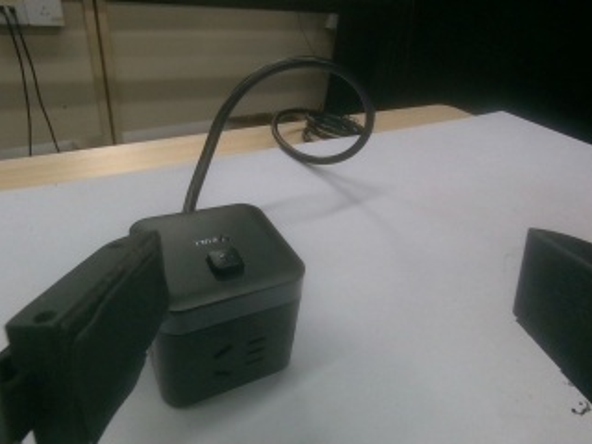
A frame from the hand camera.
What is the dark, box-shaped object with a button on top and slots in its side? It is a cube-shaped power strip with socket outlets.
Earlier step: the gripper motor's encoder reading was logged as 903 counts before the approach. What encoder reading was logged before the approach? 903 counts
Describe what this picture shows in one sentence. A black cube-shaped power strip with a looping cable sits on a pale tabletop, with dark gripper jaws at the left and right edges.
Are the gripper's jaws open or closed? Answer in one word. Open
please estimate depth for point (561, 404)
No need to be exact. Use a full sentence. In camera coordinates, point (561, 404) has a depth of 186 mm.
